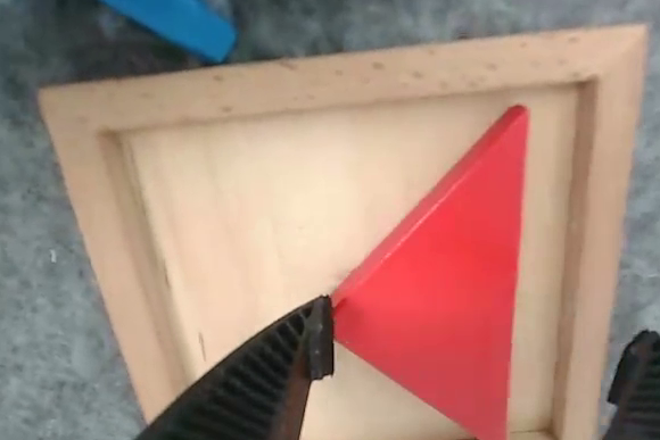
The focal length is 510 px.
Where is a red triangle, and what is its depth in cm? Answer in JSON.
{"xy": [450, 291], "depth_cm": 12.0}
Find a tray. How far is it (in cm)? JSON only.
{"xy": [85, 189], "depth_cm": 10.8}
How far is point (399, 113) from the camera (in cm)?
11.2
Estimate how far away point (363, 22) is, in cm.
10.7
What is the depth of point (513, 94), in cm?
11.2
